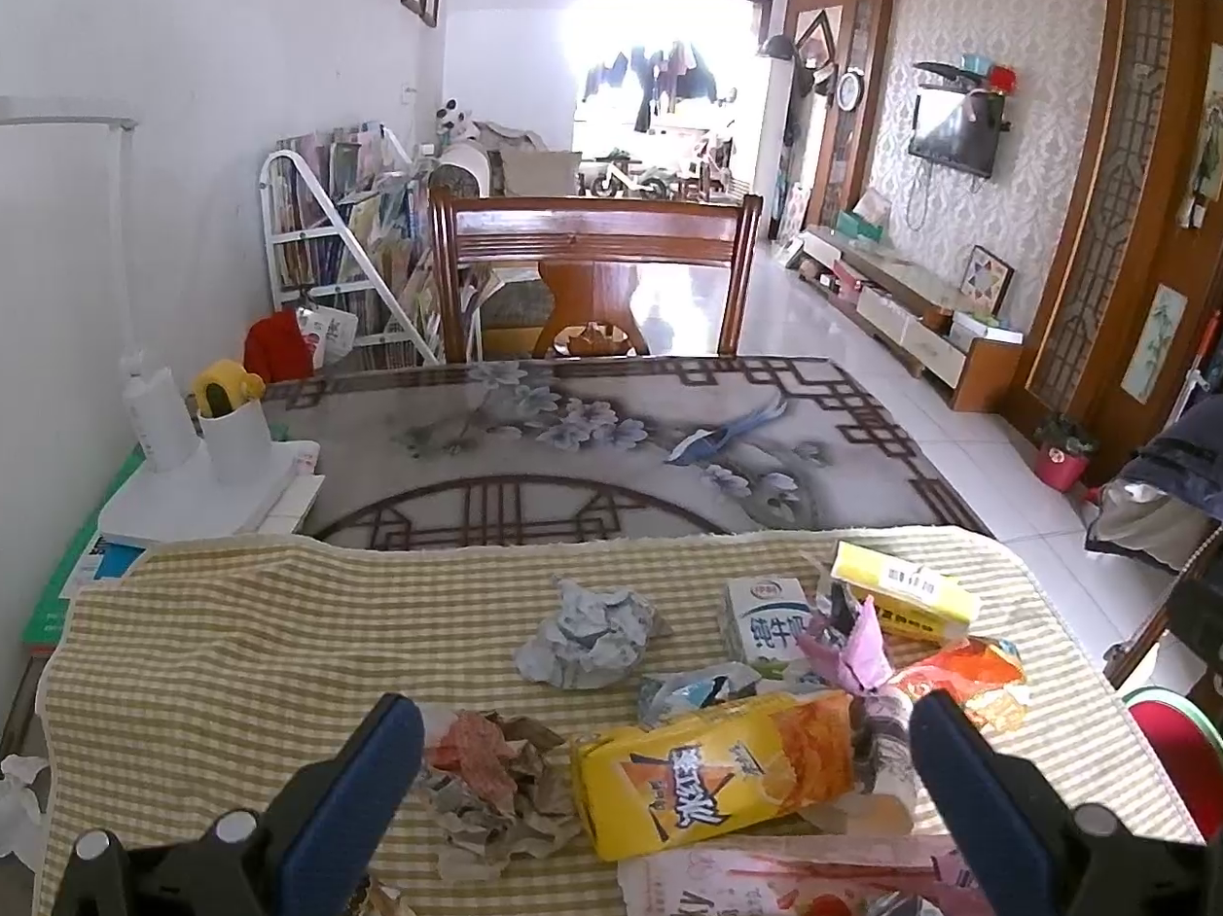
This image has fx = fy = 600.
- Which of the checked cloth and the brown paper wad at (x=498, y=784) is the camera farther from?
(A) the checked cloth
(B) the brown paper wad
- A
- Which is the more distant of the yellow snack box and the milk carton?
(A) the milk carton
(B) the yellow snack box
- A
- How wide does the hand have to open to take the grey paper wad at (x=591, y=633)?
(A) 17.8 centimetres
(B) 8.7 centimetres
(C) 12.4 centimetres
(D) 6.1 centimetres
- D
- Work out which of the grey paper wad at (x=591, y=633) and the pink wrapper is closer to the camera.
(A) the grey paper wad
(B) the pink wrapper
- B
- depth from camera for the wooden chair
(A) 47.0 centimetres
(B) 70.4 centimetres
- B
